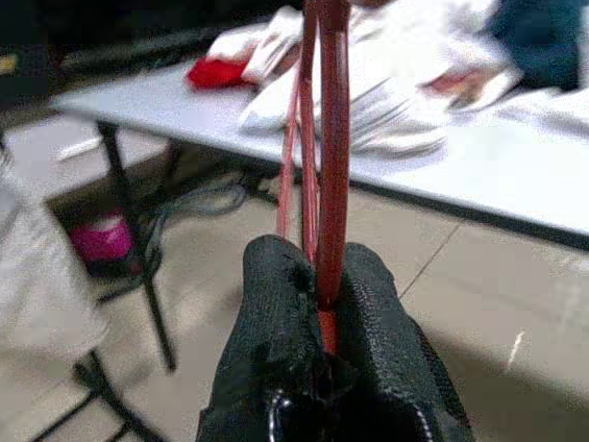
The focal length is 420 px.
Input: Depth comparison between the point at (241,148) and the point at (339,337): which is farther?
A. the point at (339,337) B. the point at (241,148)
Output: B. the point at (241,148)
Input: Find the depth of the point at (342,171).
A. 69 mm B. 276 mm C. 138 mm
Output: A. 69 mm
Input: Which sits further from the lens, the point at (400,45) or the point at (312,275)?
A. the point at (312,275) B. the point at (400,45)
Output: B. the point at (400,45)
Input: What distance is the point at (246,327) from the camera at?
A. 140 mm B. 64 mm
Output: B. 64 mm
